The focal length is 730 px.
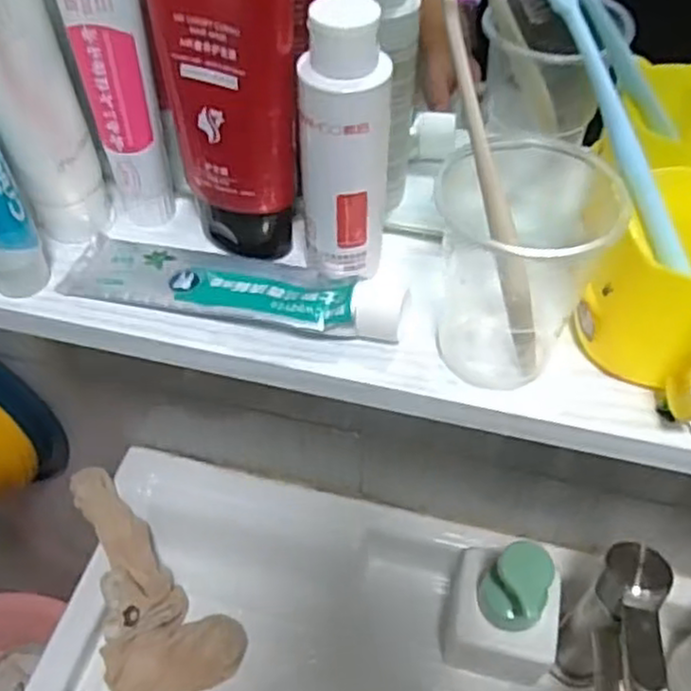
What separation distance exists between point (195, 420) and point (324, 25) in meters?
0.423

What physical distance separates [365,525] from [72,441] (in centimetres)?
29.1

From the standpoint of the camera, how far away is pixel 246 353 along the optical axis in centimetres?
33.6

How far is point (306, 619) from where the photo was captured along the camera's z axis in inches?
24.37

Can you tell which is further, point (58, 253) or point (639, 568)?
point (639, 568)

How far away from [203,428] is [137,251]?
0.289 metres

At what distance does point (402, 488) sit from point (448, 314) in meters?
0.286

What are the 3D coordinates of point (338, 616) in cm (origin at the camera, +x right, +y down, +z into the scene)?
(-0.6, 23.4, 62.9)

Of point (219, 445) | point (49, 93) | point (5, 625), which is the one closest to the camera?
point (49, 93)

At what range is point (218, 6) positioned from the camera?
28.3 centimetres

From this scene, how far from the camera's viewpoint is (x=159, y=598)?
1.961ft

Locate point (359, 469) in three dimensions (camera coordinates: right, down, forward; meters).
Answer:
(0.011, 0.101, 0.594)

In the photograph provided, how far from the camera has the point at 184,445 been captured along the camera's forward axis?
2.108ft

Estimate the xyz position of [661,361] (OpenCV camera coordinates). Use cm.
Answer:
(12.9, 0.6, 30.1)

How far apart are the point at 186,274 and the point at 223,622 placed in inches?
13.69

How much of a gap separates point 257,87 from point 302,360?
0.384 ft

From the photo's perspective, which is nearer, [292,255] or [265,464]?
[292,255]

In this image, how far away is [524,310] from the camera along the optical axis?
0.307 m

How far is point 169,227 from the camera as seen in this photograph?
0.390m

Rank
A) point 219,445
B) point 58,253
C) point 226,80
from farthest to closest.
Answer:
point 219,445 > point 58,253 > point 226,80

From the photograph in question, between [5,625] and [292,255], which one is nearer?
[292,255]

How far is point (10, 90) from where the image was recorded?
312mm

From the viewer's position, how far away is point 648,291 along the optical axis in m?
0.285
